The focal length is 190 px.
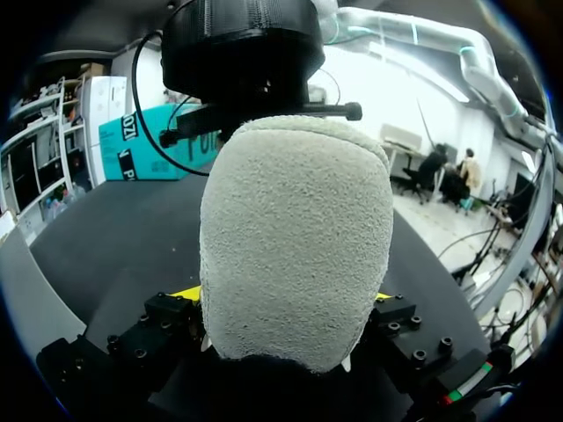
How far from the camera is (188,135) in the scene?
105 mm

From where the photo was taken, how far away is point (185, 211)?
0.764 feet

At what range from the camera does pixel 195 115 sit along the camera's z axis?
3.78 inches

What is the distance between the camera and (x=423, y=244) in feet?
0.676

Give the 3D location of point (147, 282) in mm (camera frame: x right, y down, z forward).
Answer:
(-118, 58, 123)

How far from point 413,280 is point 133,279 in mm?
274

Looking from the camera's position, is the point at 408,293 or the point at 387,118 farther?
the point at 387,118

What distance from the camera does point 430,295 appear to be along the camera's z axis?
129 millimetres

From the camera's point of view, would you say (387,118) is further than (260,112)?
Yes

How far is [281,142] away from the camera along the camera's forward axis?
0.171 ft

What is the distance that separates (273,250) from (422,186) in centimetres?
350.7

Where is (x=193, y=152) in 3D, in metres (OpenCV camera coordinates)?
(-0.200, -0.144, 0.365)

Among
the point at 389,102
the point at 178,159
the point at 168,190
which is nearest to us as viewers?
the point at 168,190

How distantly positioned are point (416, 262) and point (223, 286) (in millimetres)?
217

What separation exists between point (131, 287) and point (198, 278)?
6.7 centimetres

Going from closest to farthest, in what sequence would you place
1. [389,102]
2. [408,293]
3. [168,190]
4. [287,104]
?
[287,104] < [408,293] < [168,190] < [389,102]

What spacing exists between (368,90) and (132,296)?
3.571m

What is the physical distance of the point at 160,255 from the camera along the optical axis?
0.506 ft

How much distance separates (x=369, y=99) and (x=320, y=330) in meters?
3.519

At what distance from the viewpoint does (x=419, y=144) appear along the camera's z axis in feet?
9.292

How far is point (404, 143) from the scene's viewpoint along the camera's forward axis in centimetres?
285.7

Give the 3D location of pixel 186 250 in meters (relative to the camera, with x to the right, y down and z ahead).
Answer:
(-0.097, 0.034, 0.167)

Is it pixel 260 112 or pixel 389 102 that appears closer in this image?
pixel 260 112
